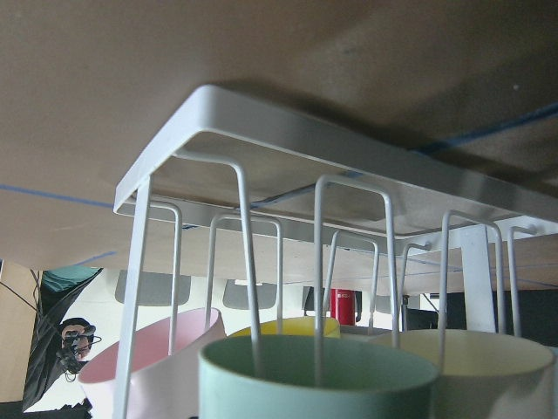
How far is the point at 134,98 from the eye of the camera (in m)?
0.13

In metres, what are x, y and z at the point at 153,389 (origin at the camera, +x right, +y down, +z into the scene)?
(-0.055, 0.078, 0.178)

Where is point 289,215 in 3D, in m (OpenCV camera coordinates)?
(0.006, 0.002, 0.271)

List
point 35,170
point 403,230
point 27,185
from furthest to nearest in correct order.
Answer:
point 403,230
point 27,185
point 35,170

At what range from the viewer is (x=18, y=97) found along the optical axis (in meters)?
0.13

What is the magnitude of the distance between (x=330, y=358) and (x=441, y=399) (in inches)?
1.78

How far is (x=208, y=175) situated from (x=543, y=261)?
1.331 ft

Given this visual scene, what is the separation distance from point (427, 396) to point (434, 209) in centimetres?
15.7

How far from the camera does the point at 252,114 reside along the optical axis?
0.403 feet

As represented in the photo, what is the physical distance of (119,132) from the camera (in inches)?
6.04

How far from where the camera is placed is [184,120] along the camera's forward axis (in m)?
0.12

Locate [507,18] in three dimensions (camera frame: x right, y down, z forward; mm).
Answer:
(51, -43, 90)

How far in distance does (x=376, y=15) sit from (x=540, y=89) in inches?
2.40

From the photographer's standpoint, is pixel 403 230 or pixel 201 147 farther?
pixel 403 230

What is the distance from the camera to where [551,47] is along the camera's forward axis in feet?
0.33

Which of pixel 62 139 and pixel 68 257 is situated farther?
pixel 68 257

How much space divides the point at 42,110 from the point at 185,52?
0.215 feet

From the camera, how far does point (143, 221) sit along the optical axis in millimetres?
157

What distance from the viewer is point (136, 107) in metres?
0.14

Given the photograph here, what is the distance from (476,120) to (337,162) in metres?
0.05

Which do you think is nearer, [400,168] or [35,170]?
[400,168]

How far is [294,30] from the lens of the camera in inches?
3.78

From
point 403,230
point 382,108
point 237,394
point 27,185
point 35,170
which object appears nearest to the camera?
point 237,394
